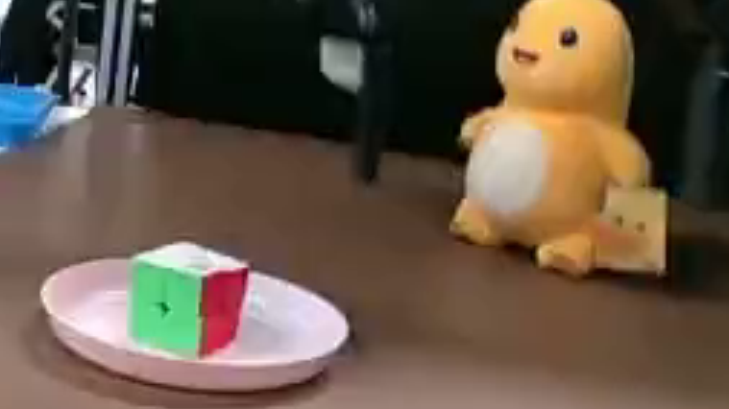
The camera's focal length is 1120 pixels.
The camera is 232 millimeters above the table.
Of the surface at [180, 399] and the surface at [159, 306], the surface at [180, 399] is lower.
